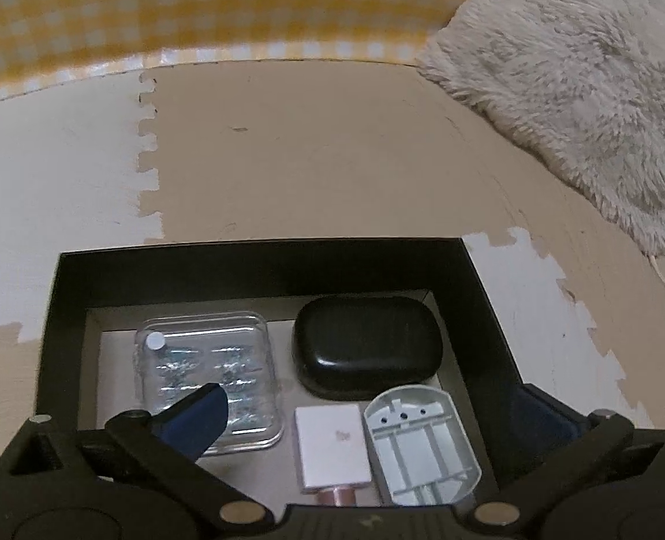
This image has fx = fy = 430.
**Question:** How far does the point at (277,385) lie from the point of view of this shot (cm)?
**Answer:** 21.9

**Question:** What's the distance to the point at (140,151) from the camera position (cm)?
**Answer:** 31.2

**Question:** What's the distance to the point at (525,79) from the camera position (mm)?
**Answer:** 375

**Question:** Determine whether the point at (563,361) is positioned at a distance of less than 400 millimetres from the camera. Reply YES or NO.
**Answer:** YES.

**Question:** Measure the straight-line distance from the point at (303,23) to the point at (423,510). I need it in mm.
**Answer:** 473

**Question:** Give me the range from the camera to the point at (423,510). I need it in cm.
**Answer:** 6.0

